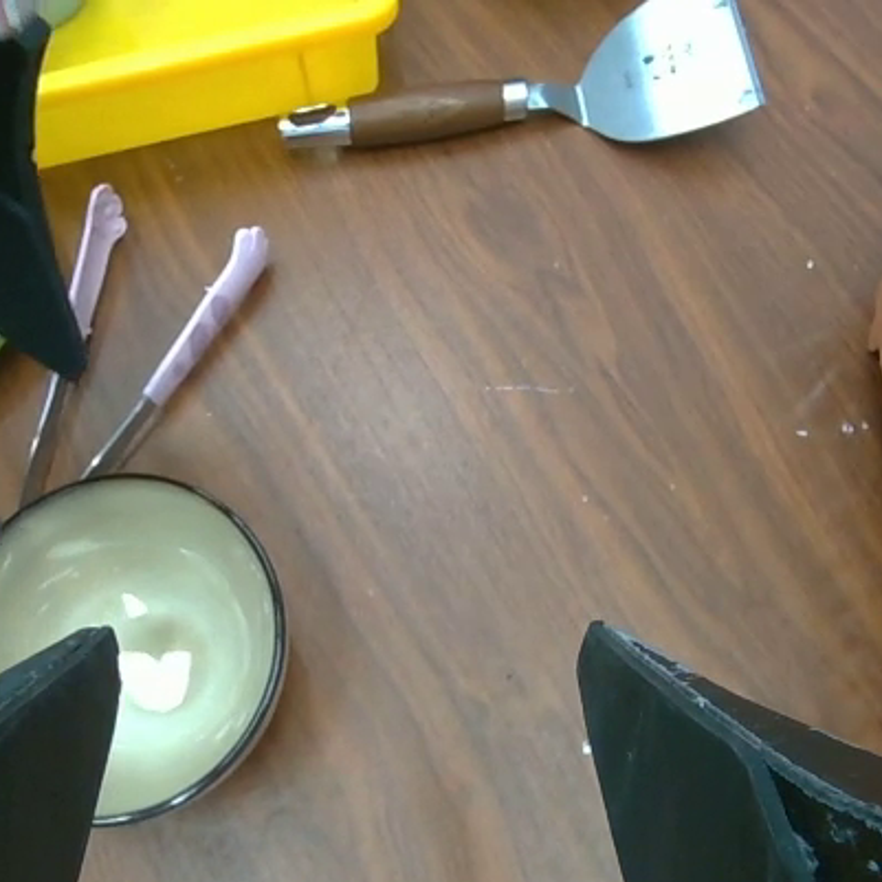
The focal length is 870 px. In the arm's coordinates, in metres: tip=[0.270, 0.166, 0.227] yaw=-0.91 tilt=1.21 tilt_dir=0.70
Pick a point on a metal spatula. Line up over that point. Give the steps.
Metal spatula: pixel (671, 71)
Going straight down, the gripper lands at: (410, 759)
Offset right in the picture ≈ 0.134 m
Offset up in the picture ≈ 0.315 m
Picture right, in the arm's axes = (cos(yaw), sin(yaw)) = (cos(-0.91), sin(-0.91)) = (0.614, -0.790)
Picture up, in the arm's axes = (-sin(yaw), cos(yaw)) = (0.790, 0.614)
Move = offset right × picture right + offset up × picture up = 0.134 × (0.614, -0.790) + 0.315 × (0.790, 0.614) = (0.331, 0.088) m
New position = tip + move = (0.270, 0.166) + (0.331, 0.088) = (0.601, 0.254) m
Length of the move = √(0.331² + 0.088²) = 0.342 m
Lined up before the move (within 0.02 m)? 0.342 ≥ 0.02, so no
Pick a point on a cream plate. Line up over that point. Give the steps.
Cream plate: pixel (144, 559)
Going straight down, the gripper lands at: (410, 759)
Offset right in the picture ≈ -0.107 m
Offset up in the picture ≈ 0.079 m
Picture right, in the arm's axes = (cos(yaw), sin(yaw)) = (cos(-0.91), sin(-0.91)) = (0.614, -0.790)
Picture up, in the arm's axes = (-sin(yaw), cos(yaw)) = (0.790, 0.614)
Move = offset right × picture right + offset up × picture up = -0.107 × (0.614, -0.790) + 0.079 × (0.790, 0.614) = (-0.003, 0.133) m
New position = tip + move = (0.270, 0.166) + (-0.003, 0.133) = (0.267, 0.299) m
Length of the move = √((-0.003)² + 0.133²) = 0.133 m
Lined up before the move (within 0.02 m)? 0.133 ≥ 0.02, so no
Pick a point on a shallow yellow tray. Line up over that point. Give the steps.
Shallow yellow tray: pixel (139, 71)
Going straight down, the gripper lands at: (410, 759)
Offset right in the picture ≈ -0.115 m
Offset up in the picture ≈ 0.305 m
Picture right, in the arm's axes = (cos(yaw), sin(yaw)) = (cos(-0.91), sin(-0.91)) = (0.614, -0.790)
Picture up, in the arm's axes = (-sin(yaw), cos(yaw)) = (0.790, 0.614)
Move = offset right × picture right + offset up × picture up = -0.115 × (0.614, -0.790) + 0.305 × (0.790, 0.614) = (0.170, 0.278) m
New position = tip + move = (0.270, 0.166) + (0.170, 0.278) = (0.440, 0.444) m
Length of the move = √(0.170² + 0.278²) = 0.326 m
Lined up before the move (within 0.02 m)? 0.326 ≥ 0.02, so no
